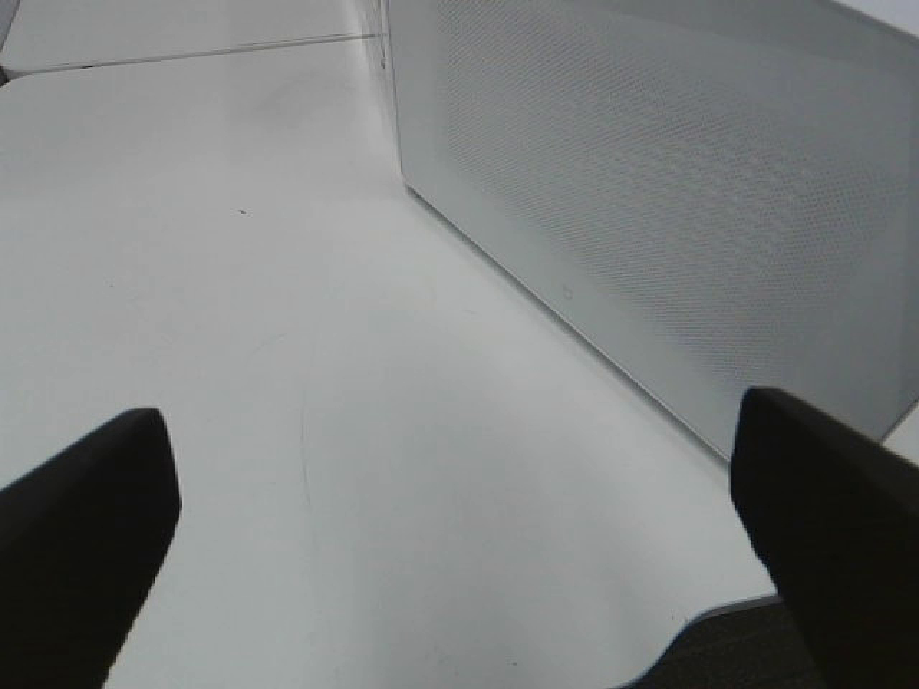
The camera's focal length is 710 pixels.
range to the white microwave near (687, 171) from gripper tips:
8.8 inches
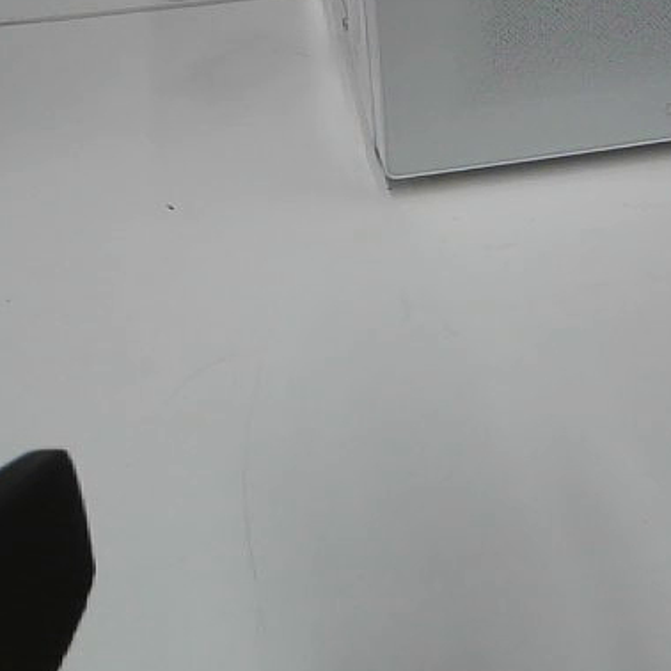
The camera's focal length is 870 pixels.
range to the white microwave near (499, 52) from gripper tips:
16.4 inches
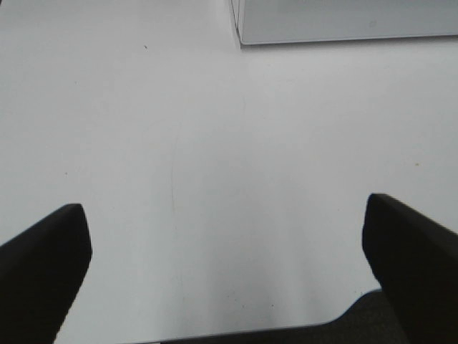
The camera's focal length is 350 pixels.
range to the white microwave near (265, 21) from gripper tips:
16.2 inches
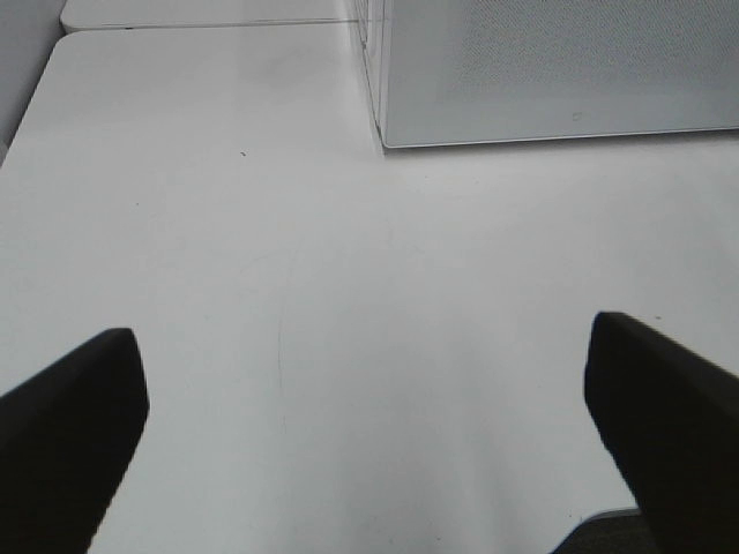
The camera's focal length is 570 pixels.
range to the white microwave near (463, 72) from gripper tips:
15.6 inches
